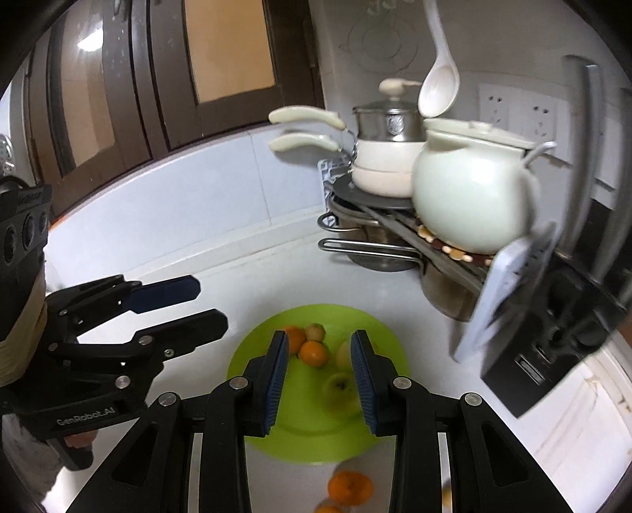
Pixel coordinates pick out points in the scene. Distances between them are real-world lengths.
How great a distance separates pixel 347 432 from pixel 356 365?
166mm

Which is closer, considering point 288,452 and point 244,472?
point 244,472

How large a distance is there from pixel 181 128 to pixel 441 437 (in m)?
0.652

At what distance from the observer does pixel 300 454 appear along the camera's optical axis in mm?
191

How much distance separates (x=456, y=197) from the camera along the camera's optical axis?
0.616 feet

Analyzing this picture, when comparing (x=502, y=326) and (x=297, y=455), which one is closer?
(x=297, y=455)

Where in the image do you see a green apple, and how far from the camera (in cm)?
(340, 389), 21.6 cm

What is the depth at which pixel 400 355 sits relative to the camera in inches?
10.46

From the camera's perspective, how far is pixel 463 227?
198mm

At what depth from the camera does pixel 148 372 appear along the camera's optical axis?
0.079m

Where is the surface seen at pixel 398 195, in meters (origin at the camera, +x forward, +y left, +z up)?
(0.330, -0.115, 0.110)

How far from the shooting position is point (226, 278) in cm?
45.9

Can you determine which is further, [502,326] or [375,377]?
[502,326]

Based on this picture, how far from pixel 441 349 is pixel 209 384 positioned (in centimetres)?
31.4

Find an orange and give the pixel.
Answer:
(350, 487)

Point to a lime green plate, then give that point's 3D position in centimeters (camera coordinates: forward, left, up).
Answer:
(316, 430), at (21.9, 0.3, -16.9)

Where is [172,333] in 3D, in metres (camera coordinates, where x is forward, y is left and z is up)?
(0.099, 0.071, -0.030)

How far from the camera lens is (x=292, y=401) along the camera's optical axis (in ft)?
0.824

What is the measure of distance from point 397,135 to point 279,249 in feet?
1.082

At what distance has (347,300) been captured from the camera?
1.243ft
